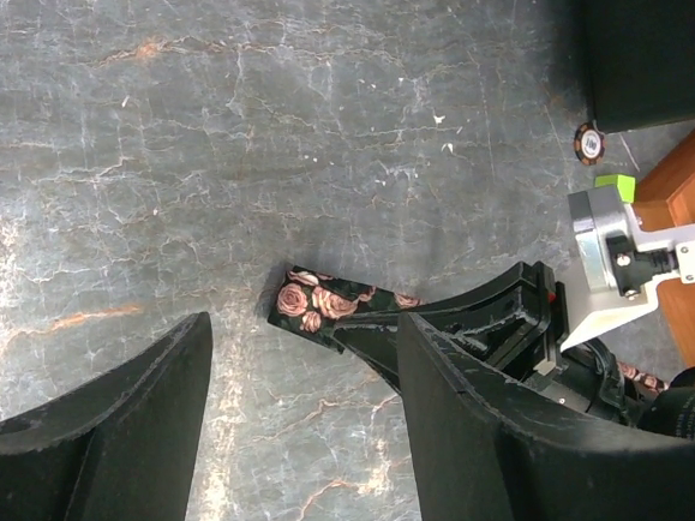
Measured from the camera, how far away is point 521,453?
64 millimetres

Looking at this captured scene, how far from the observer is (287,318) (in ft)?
1.152

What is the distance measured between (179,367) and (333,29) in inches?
13.43

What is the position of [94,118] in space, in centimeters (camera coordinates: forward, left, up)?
(31.3, 15.9, 8.9)

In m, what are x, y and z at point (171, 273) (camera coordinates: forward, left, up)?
(0.339, 0.118, -0.008)

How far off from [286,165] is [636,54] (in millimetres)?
276

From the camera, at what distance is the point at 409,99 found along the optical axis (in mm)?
419

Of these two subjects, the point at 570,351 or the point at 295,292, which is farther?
the point at 295,292

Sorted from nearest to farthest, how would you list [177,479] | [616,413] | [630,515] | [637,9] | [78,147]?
[630,515] → [177,479] → [616,413] → [78,147] → [637,9]

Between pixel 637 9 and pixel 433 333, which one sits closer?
pixel 433 333

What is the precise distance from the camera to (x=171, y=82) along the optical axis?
333 mm

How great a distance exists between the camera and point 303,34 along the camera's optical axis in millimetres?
374

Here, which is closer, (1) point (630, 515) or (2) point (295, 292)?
(1) point (630, 515)

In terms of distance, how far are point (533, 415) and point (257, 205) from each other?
0.307 m

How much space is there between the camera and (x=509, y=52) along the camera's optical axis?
46.5 centimetres

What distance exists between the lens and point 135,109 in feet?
1.061

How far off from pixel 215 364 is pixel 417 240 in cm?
18.7

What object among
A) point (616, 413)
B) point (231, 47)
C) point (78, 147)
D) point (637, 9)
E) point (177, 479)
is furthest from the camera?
point (637, 9)

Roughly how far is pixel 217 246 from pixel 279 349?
0.088 metres

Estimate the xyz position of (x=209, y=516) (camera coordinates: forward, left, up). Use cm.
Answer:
(35.9, 9.8, -18.1)

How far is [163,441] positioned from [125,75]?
0.292 metres

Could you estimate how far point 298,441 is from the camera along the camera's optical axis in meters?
0.388

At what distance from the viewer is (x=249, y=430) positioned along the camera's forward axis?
36.9 centimetres
